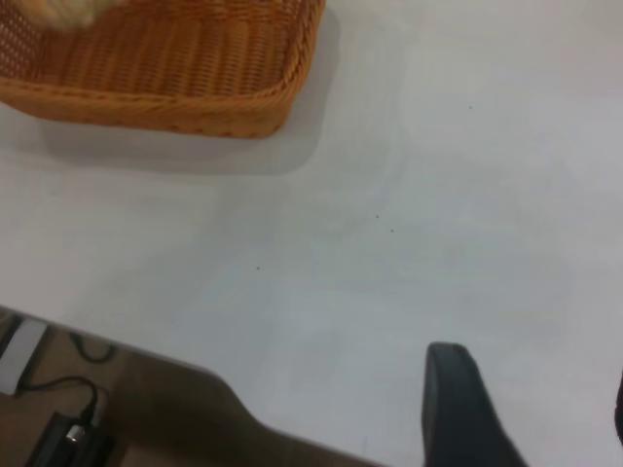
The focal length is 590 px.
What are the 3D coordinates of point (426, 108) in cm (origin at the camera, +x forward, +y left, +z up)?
(52.2, -10.6, 11.4)

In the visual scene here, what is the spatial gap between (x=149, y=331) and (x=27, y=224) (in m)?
0.15

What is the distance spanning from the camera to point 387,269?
0.46 metres

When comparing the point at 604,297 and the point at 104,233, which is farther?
the point at 104,233

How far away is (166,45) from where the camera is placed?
0.56 meters

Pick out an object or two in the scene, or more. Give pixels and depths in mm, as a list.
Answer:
- basket [195, 87]: 532 mm

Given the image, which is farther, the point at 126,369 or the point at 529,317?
the point at 126,369

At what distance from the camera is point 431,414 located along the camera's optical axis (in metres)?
0.11

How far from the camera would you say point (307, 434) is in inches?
16.06

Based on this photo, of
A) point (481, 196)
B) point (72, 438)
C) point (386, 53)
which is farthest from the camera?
point (72, 438)

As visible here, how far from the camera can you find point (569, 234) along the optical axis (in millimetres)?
461

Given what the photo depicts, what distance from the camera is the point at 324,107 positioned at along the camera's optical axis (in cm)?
53.0

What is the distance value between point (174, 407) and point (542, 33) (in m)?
1.09

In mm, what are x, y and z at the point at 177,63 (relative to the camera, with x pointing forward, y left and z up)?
(544, 118, 160)

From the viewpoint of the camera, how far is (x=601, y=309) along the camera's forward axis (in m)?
0.43

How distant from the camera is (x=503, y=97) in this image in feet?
1.71

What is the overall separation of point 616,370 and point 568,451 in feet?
0.23

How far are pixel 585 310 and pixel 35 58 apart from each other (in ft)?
1.69
